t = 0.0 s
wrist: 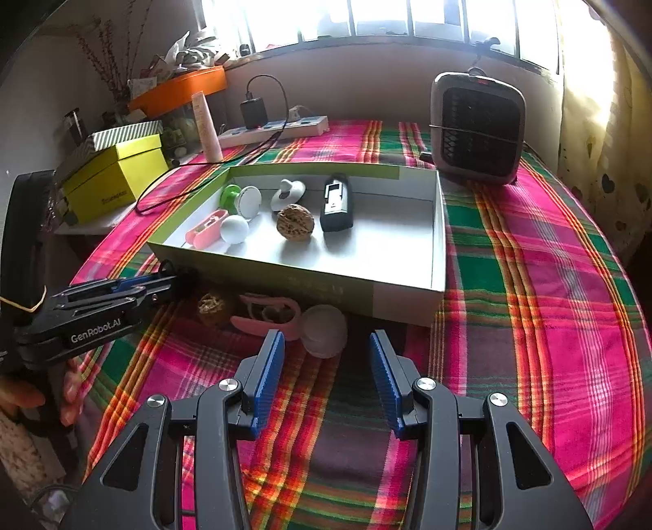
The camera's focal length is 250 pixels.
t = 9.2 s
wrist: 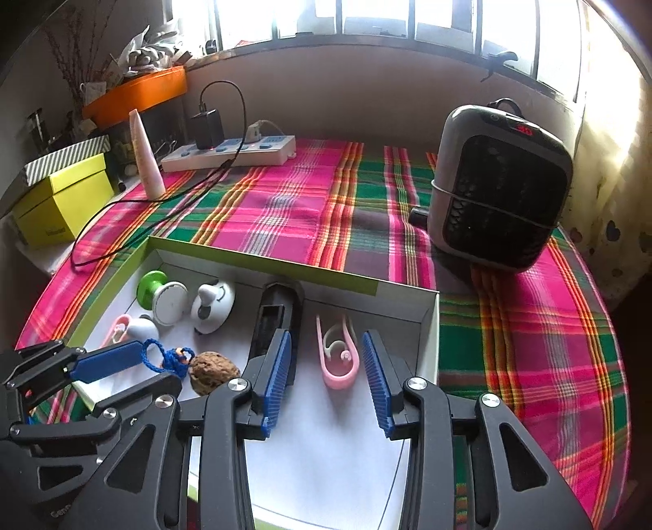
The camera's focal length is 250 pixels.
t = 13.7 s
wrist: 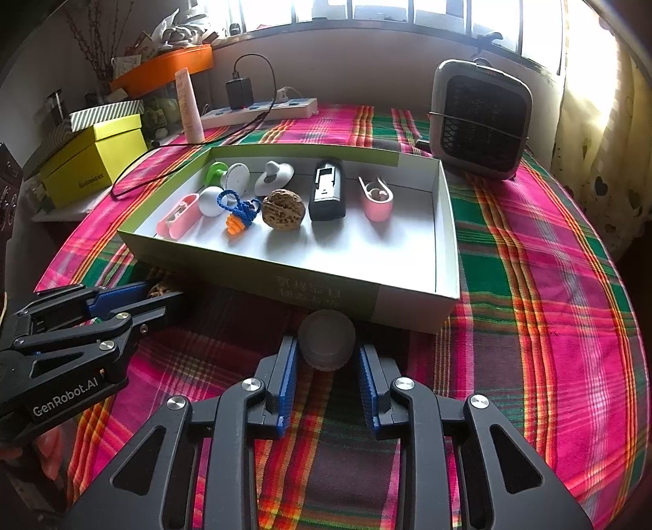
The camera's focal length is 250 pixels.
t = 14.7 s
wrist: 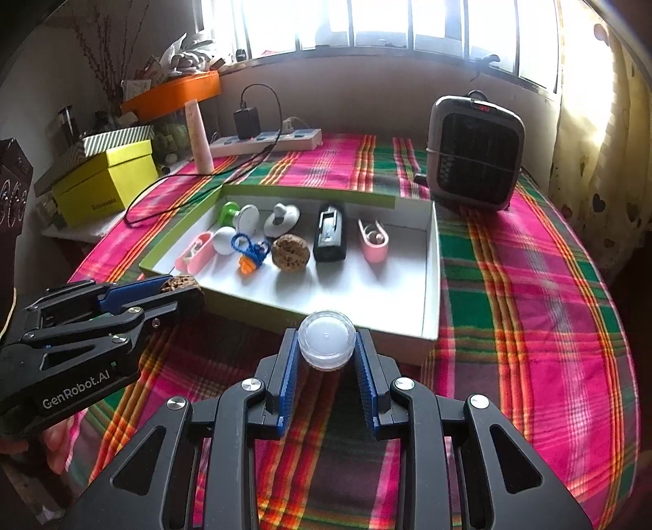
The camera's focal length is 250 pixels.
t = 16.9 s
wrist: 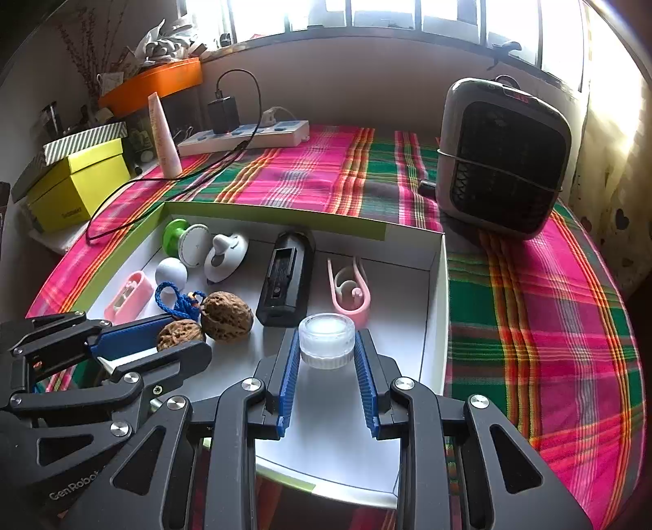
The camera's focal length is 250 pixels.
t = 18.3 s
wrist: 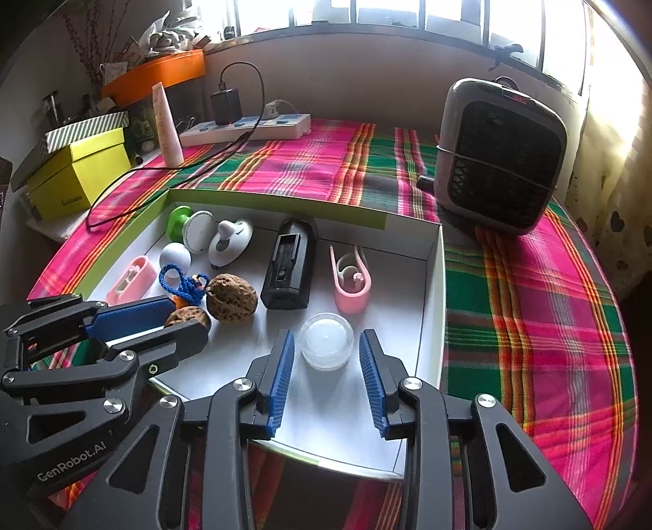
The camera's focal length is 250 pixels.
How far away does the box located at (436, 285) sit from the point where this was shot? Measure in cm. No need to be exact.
approximately 13 cm

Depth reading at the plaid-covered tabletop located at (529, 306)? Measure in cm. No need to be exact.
approximately 15 cm

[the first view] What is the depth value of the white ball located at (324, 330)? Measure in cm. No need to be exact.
approximately 13 cm

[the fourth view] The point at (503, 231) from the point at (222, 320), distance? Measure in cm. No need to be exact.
approximately 31 cm

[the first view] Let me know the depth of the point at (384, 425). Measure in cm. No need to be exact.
approximately 11 cm

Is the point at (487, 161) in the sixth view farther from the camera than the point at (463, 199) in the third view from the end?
nope

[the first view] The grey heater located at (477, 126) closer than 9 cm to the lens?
nope

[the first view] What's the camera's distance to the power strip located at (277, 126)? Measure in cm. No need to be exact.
approximately 43 cm

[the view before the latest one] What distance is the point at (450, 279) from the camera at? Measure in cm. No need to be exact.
approximately 16 cm

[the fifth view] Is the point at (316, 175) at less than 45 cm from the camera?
yep

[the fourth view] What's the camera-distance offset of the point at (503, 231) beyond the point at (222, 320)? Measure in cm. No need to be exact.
approximately 5 cm

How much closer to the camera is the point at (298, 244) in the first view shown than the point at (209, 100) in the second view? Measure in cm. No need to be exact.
23 cm

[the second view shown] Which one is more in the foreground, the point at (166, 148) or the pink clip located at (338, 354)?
the pink clip located at (338, 354)

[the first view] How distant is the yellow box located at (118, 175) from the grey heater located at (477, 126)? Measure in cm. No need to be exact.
approximately 58 cm

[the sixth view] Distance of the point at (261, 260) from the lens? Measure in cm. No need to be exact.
approximately 18 cm

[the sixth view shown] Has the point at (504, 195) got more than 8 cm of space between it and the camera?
yep

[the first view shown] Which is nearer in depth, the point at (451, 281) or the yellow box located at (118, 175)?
the point at (451, 281)

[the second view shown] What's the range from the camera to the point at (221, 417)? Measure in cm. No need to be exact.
approximately 6 cm

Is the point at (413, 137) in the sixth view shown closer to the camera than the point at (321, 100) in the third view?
yep

